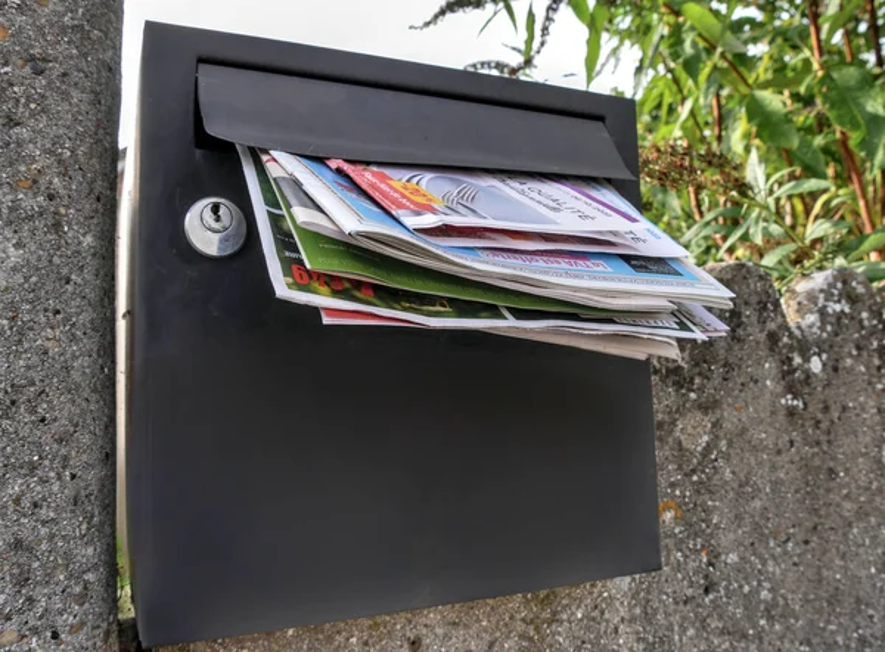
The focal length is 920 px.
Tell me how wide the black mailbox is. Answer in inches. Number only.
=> 12.3
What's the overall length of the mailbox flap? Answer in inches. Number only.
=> 9.5
